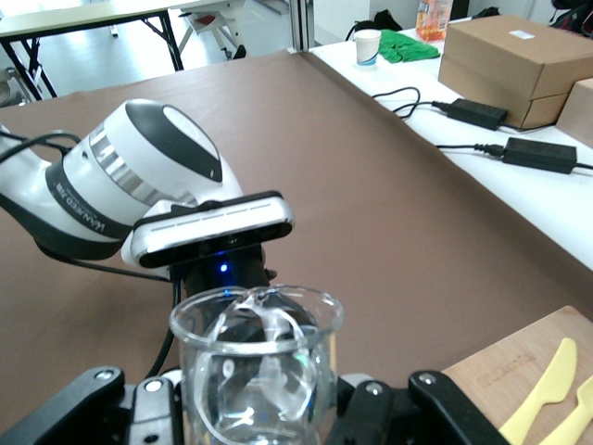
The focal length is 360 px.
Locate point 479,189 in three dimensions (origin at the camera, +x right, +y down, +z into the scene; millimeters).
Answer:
(296, -56, 586)

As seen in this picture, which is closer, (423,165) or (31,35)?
(423,165)

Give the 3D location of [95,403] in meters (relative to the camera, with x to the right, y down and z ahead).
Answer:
(-0.055, 0.049, 0.096)

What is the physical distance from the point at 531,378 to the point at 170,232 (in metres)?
0.36

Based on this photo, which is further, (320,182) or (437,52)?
(437,52)

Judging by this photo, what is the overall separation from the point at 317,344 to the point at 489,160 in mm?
650

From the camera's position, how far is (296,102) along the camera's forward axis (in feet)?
2.83

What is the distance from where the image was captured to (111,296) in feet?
1.56

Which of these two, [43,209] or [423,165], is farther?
[423,165]

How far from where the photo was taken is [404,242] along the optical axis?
51.0cm

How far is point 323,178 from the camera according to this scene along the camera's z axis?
24.97 inches

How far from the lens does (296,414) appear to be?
93 millimetres

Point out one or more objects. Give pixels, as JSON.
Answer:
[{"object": "tilted glass tumbler", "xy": [255, 365]}]

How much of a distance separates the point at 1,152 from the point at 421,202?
0.52 m

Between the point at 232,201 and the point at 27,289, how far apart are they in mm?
396

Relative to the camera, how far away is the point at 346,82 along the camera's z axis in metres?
0.93

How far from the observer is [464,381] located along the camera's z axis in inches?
13.62

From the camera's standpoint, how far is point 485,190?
0.58 m
